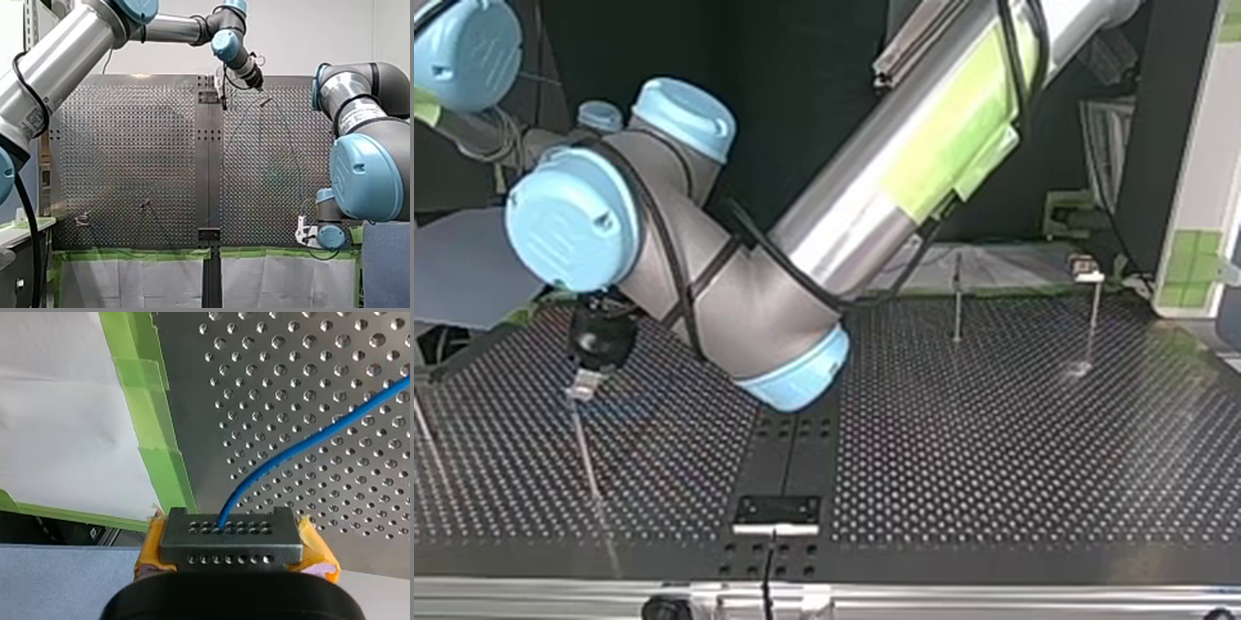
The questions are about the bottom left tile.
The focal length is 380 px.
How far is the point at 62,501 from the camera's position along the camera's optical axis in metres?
0.50

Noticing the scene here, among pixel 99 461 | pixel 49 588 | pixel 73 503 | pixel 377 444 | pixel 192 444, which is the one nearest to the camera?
pixel 377 444

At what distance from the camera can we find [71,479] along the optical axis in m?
0.46

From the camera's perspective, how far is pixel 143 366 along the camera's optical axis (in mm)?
304

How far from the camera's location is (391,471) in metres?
0.30

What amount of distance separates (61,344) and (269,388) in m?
0.17

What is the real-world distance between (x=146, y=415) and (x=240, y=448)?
8.7 cm

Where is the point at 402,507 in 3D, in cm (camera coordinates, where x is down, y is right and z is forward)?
(3.5, 16.8, 32.0)

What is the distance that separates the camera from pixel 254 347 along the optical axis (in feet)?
0.86

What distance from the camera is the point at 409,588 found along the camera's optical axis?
18.68 inches

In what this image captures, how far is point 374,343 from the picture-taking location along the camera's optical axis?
0.775ft

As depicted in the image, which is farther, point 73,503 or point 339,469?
point 73,503

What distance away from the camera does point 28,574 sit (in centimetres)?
52.6

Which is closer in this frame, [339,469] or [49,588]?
[339,469]

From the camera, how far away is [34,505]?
528 millimetres

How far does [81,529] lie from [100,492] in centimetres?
57.2

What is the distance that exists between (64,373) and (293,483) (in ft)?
0.72

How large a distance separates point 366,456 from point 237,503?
140mm

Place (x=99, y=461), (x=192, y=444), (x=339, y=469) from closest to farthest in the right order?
(x=339, y=469), (x=192, y=444), (x=99, y=461)

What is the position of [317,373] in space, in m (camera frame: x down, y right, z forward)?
(-0.063, 0.076, 0.261)

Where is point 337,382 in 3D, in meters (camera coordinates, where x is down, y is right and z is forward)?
(-0.057, 0.090, 0.260)

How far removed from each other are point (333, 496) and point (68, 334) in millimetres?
257

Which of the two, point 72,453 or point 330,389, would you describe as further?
point 72,453
